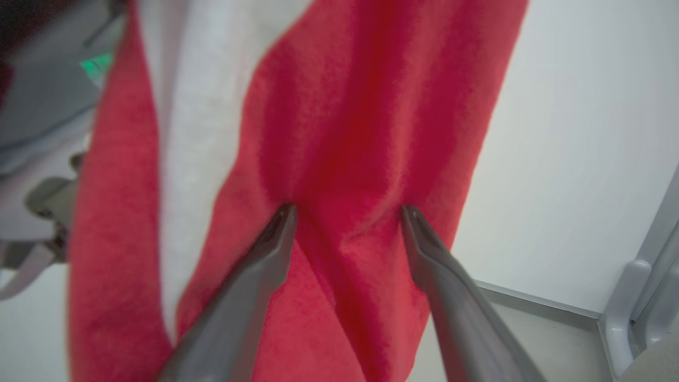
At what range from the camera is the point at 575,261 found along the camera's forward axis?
1.753 ft

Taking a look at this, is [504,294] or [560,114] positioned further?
[504,294]

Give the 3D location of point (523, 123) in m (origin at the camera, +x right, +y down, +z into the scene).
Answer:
(0.353, -0.129, 0.490)

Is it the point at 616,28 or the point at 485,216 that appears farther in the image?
the point at 485,216

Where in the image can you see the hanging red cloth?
(344, 133)

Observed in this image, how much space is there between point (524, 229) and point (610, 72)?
325mm

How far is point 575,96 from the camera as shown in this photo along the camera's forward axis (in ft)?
1.424

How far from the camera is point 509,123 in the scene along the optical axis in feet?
1.644

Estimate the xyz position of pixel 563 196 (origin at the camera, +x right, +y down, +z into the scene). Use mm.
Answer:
(443, 12, 502)

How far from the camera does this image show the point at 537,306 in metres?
0.642

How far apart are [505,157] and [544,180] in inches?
3.33

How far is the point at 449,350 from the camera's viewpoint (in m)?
0.064

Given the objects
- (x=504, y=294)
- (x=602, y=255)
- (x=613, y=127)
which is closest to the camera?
(x=613, y=127)

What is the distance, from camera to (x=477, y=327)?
6.0cm

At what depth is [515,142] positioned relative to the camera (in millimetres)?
509

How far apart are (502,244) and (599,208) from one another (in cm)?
19.4

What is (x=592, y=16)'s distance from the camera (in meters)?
0.382

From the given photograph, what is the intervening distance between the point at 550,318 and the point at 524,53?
0.627 metres
